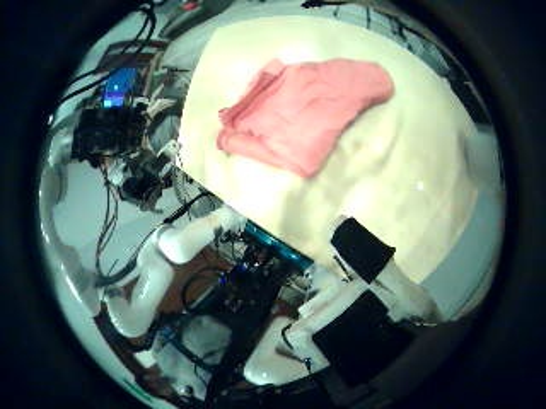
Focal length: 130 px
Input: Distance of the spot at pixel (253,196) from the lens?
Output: 0.430 metres
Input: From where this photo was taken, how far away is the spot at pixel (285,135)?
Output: 0.265 metres
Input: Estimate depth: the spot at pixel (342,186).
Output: 0.297 metres
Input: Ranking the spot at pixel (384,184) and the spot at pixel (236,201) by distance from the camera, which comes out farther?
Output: The spot at pixel (236,201)
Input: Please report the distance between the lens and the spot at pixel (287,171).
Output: 0.349 metres
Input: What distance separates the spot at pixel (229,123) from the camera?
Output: 0.305 metres
